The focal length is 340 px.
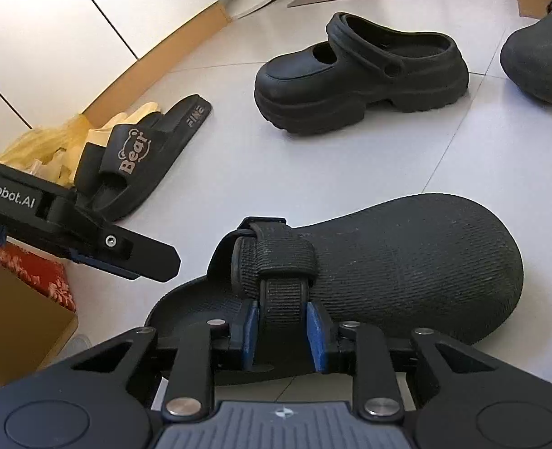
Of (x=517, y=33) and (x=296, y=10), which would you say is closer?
(x=517, y=33)

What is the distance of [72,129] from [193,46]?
517mm

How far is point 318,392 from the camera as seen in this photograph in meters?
0.214

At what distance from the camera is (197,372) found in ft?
0.226

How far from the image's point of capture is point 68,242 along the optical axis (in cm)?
11.9

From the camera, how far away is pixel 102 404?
0.053 metres

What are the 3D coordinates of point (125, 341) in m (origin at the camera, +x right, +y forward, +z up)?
(-0.042, 0.082, -0.032)

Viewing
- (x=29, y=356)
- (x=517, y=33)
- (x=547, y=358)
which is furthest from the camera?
(x=29, y=356)

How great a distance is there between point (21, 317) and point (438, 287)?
1.522 feet

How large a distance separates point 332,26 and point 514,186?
246 mm

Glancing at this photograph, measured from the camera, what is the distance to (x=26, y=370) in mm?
353

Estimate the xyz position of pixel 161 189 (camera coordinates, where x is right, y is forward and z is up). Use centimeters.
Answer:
(-17.3, 48.3, 5.3)

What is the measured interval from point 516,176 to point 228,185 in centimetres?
31.8

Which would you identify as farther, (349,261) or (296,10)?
(296,10)

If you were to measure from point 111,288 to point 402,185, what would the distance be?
367 mm

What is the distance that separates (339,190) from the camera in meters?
0.319

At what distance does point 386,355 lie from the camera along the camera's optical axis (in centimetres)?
7.7

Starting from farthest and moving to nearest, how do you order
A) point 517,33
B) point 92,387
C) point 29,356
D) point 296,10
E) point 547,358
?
point 296,10, point 29,356, point 517,33, point 547,358, point 92,387

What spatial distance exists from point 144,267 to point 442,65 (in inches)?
13.01

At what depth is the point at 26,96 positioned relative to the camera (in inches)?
25.54

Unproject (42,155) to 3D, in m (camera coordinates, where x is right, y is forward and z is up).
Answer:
(-0.492, 0.570, 0.147)

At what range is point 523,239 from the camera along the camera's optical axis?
0.668 feet
